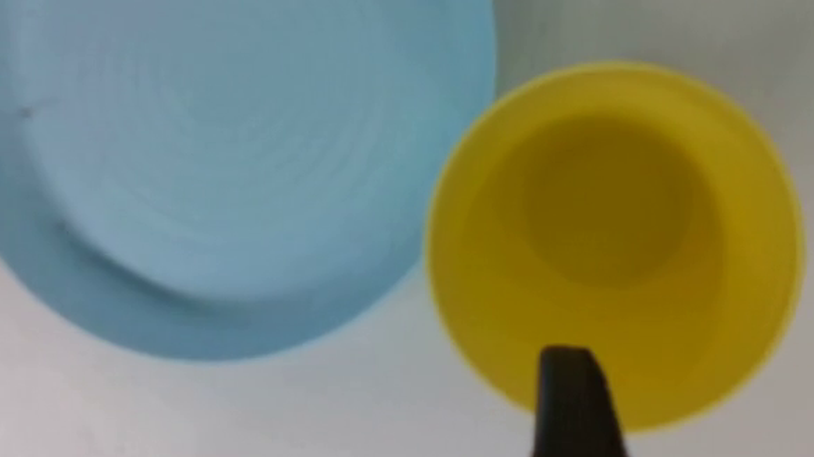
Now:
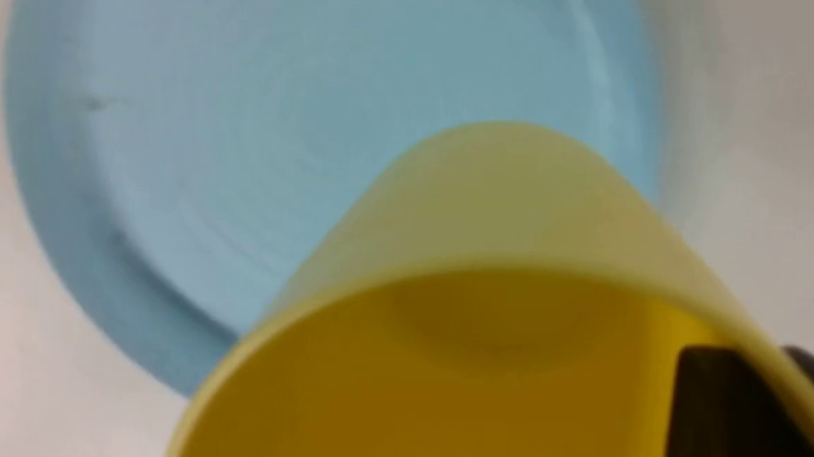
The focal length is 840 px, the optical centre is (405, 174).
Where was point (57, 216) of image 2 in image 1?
[10, 219]
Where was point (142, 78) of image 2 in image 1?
[59, 79]
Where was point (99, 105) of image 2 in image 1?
[29, 112]
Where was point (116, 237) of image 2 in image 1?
[64, 228]
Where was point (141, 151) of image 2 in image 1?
[71, 144]
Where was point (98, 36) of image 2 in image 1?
[17, 53]
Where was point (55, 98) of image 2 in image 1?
out of view
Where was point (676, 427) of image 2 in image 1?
on the gripper
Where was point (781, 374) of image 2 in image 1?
on the gripper
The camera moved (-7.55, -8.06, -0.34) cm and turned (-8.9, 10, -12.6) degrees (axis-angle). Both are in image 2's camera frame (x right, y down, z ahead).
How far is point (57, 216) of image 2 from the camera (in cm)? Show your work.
In image 1: (10, 219)
Lens distortion: small
With the camera's turn undone = (10, 219) rotated by (8.9, -10, 12.6) degrees = (-178, -29)
Disparity in y = -29 - 216 = -245 px
Pixels from centre = -29 - 174 = -203 px
Depth = (focal length * move down - pixels from centre * move ahead) / disparity = (840 * (-8.06) - (-203) * (-0.34)) / (-245) = (-6770.4 - 69.02) / (-245) = -6839.42 / (-245) = 27.9 cm
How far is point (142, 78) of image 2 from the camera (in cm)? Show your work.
In image 1: (59, 79)
Lens distortion: small
With the camera's turn undone = (59, 79) rotated by (8.9, -10, 12.6) degrees = (-96, -174)
Disparity in y = -174 - 78 = -252 px
Pixels from centre = -174 - 174 = -348 px
Depth = (focal length * move down - pixels from centre * move ahead) / disparity = (840 * (-8.06) - (-348) * (-0.34)) / (-252) = (-6770.4 - 118.32) / (-252) = -6888.72 / (-252) = 27.3 cm
